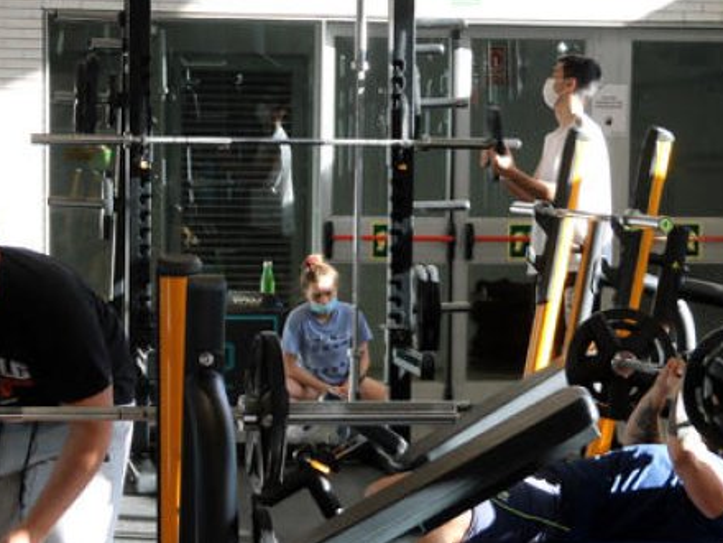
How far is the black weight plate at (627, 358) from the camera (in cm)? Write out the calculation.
Opposite edges: (664, 325), (599, 410)
Actual size ≈ 26.8 cm
Apparent size = √((664 − 599)² + (410 − 325)²) = 107 px
Focal length ≈ 2100 px
Distance = focal length × actual size ÷ apparent size = 2100 × 26.8 ÷ 107 = 526.0 cm
